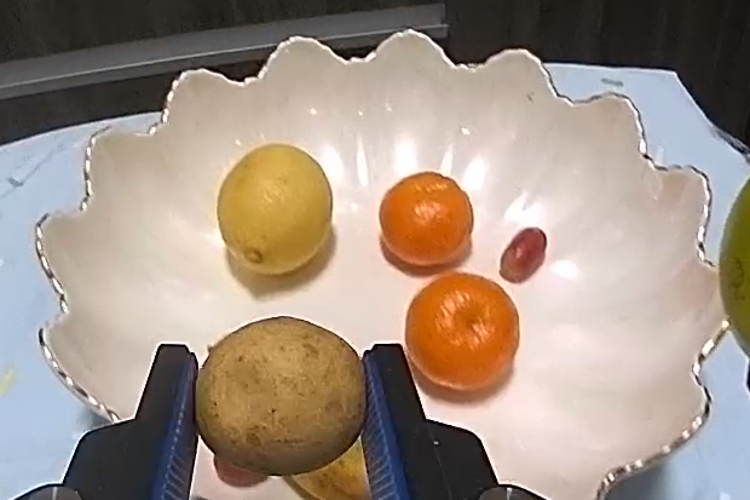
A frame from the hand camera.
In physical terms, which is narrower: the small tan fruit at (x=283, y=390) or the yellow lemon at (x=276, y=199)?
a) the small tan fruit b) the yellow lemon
a) the small tan fruit
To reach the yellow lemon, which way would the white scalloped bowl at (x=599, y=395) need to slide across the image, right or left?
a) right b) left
b) left
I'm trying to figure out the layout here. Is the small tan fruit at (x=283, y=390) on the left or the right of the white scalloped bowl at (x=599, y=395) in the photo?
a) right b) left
b) left
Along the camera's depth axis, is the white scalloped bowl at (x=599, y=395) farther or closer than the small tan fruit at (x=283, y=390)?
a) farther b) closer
a) farther
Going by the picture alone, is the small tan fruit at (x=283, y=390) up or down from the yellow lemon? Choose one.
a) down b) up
a) down
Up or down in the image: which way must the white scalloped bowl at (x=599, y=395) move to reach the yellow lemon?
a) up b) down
a) up
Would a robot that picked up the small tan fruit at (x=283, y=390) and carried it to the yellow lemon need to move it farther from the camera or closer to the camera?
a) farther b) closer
a) farther
